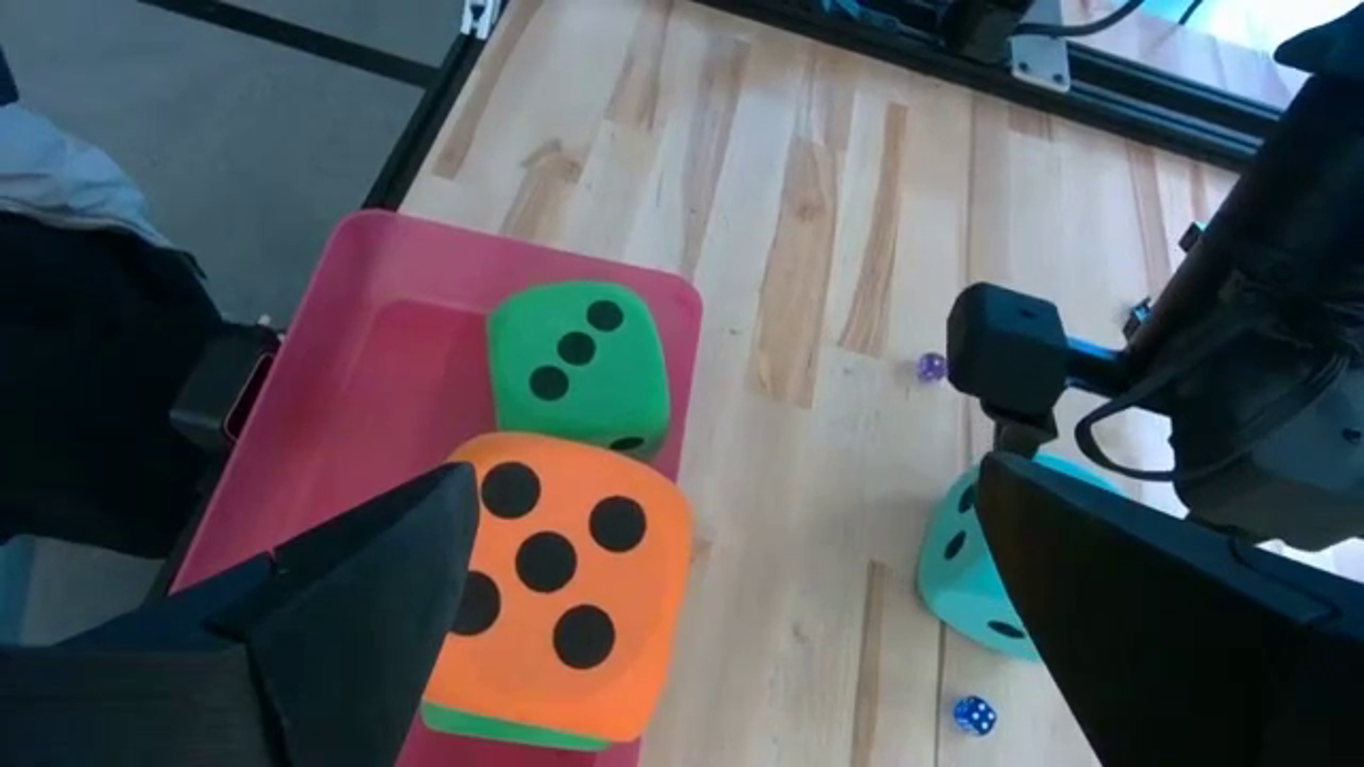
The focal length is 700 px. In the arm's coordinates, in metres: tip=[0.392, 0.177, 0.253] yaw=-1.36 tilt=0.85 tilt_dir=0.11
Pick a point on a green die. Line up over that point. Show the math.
Green die: pixel (576, 348)
Where the gripper would land: (673, 611)
Offset right in the image ≈ -0.038 m
Offset up in the image ≈ 0.125 m
Image right, in the arm's axes = (cos(yaw), sin(yaw)) = (cos(-1.36), sin(-1.36)) = (0.209, -0.978)
Image up, in the arm's axes = (-sin(yaw), cos(yaw)) = (0.978, 0.209)
Move = offset right · image right + offset up · image up = -0.038 · (0.209, -0.978) + 0.125 · (0.978, 0.209) = (0.114, 0.063) m
Goal = tip + move = (0.392, 0.177) + (0.114, 0.063) = (0.506, 0.240) m
Length of the move = √(0.114² + 0.063²) = 0.130 m
Lined up already (within 0.02 m)? 0.130 ≥ 0.02, so no
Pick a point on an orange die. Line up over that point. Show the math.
Orange die: pixel (557, 650)
Where the gripper would land: (673, 611)
Offset right in the image ≈ -0.031 m
Offset up in the image ≈ -0.012 m
Image right, in the arm's axes = (cos(yaw), sin(yaw)) = (cos(-1.36), sin(-1.36)) = (0.209, -0.978)
Image up, in the arm's axes = (-sin(yaw), cos(yaw)) = (0.978, 0.209)
Move = offset right · image right + offset up · image up = -0.031 · (0.209, -0.978) + (-0.012) · (0.978, 0.209) = (-0.018, 0.028) m
Goal = tip + move = (0.392, 0.177) + (-0.018, 0.028) = (0.374, 0.205) m
Length of the move = √((-0.018)² + 0.028²) = 0.033 m
Lined up already (within 0.02 m)? 0.033 ≥ 0.02, so no
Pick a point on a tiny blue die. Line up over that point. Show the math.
Tiny blue die: pixel (972, 712)
Where the gripper would land: (673, 611)
Offset right in the image ≈ 0.171 m
Offset up in the image ≈ -0.019 m
Image right, in the arm's axes = (cos(yaw), sin(yaw)) = (cos(-1.36), sin(-1.36)) = (0.209, -0.978)
Image up, in the arm's axes = (-sin(yaw), cos(yaw)) = (0.978, 0.209)
Move = offset right · image right + offset up · image up = 0.171 · (0.209, -0.978) + (-0.019) · (0.978, 0.209) = (0.017, -0.171) m
Goal = tip + move = (0.392, 0.177) + (0.017, -0.171) = (0.409, 0.006) m
Length of the move = √(0.017² + (-0.171)²) = 0.172 m
Lined up already (within 0.02 m)? 0.172 ≥ 0.02, so no
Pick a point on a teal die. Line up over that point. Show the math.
Teal die: pixel (964, 595)
Where the gripper would land: (673, 611)
Offset right in the image ≈ 0.156 m
Offset up in the image ≈ 0.031 m
Image right, in the arm's axes = (cos(yaw), sin(yaw)) = (cos(-1.36), sin(-1.36)) = (0.209, -0.978)
Image up, in the arm's axes = (-sin(yaw), cos(yaw)) = (0.978, 0.209)
Move = offset right · image right + offset up · image up = 0.156 · (0.209, -0.978) + 0.031 · (0.978, 0.209) = (0.063, -0.146) m
Goal = tip + move = (0.392, 0.177) + (0.063, -0.146) = (0.455, 0.031) m
Length of the move = √(0.063² + (-0.146)²) = 0.159 m
Lined up already (within 0.02 m)? 0.159 ≥ 0.02, so no
